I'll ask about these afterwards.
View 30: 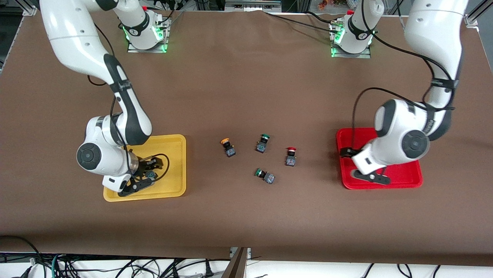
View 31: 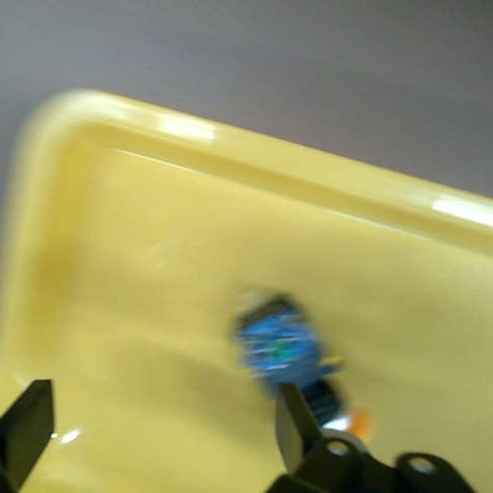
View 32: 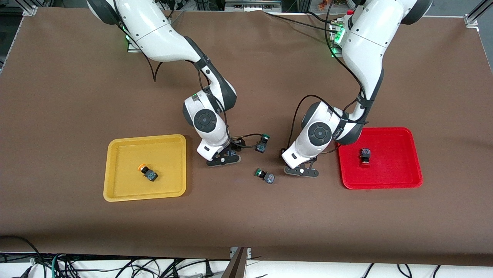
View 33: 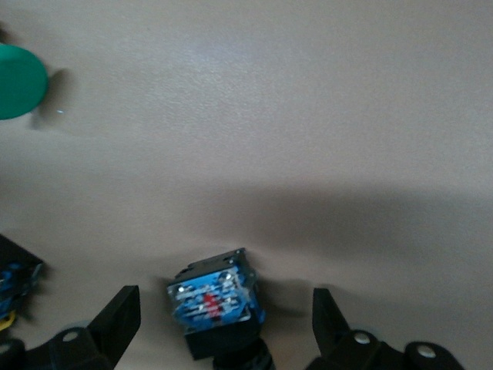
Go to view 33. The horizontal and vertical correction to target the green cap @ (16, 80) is 0.099 metres to the left and 0.112 metres up.
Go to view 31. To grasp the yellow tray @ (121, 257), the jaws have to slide left.
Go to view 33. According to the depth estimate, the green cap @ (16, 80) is 0.140 metres from the camera.
